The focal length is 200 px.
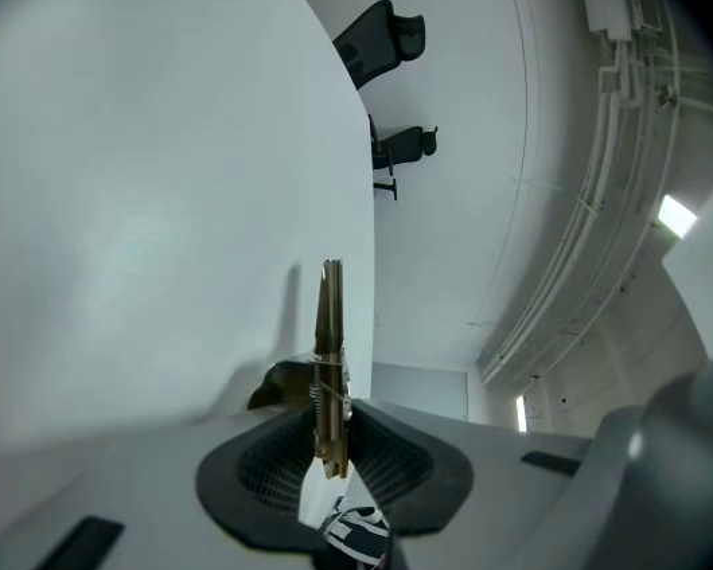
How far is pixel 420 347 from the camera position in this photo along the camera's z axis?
4088mm

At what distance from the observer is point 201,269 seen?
8.9 cm

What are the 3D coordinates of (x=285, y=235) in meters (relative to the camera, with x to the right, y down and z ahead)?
(-0.058, -0.042, 0.160)

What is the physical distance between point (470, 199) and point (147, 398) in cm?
270.6

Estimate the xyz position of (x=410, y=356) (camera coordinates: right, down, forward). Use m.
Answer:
(1.240, 1.581, 4.334)

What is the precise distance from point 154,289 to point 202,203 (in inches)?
1.98

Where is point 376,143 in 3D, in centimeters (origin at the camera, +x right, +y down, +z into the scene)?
(14.0, -88.3, 115.0)

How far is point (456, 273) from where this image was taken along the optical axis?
280.8 cm

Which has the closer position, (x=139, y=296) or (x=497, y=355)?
(x=139, y=296)

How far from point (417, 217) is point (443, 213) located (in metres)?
0.303

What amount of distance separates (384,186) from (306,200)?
216.1cm

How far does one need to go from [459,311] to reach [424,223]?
1.677 meters

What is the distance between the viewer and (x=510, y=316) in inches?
122.92

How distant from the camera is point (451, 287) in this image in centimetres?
298.0

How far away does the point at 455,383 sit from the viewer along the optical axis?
3.836 metres

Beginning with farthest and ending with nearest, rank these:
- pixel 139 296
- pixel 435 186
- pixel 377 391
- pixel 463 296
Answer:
pixel 377 391 > pixel 463 296 > pixel 435 186 > pixel 139 296

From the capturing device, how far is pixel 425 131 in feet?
5.823

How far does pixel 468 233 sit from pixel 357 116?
8.231 ft

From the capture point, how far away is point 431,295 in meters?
3.163

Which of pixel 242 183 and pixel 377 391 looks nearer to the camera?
pixel 242 183

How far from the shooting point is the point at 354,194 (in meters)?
0.333

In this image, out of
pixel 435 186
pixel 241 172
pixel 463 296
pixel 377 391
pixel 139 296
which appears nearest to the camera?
pixel 139 296

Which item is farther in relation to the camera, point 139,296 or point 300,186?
point 300,186
